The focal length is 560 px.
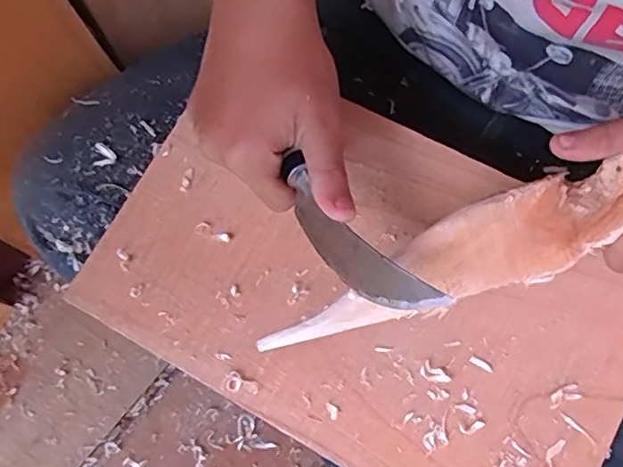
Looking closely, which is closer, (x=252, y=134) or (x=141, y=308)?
(x=252, y=134)

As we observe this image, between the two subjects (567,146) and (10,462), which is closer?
(567,146)

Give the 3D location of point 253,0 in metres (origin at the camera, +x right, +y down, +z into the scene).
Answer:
(-0.029, -0.115, 0.294)

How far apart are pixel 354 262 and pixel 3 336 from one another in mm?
443

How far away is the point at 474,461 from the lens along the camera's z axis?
1.002 ft

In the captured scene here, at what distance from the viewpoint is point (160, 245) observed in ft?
1.196

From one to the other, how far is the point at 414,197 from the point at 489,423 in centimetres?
14.3

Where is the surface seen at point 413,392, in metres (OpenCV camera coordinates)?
(0.060, 0.093, 0.320)

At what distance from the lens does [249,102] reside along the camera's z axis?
0.292m

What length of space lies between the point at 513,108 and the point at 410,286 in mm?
197

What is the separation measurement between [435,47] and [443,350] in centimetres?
21.0

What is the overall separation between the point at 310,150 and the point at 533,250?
0.128m

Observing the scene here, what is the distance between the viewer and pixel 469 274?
290 mm

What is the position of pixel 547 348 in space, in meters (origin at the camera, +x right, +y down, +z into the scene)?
(0.139, 0.067, 0.321)

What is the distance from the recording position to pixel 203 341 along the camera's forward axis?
34.2 centimetres

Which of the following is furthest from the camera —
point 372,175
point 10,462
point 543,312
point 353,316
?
point 10,462

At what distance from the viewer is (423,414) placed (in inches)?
12.41

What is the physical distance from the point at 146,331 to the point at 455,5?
28.2 cm

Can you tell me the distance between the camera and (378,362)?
0.328 m

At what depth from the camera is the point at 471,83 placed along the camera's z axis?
39.3 centimetres

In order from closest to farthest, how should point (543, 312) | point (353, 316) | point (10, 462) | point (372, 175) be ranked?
point (353, 316), point (543, 312), point (372, 175), point (10, 462)

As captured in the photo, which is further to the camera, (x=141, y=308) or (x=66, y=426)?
(x=66, y=426)

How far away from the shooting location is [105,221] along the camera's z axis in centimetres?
39.4
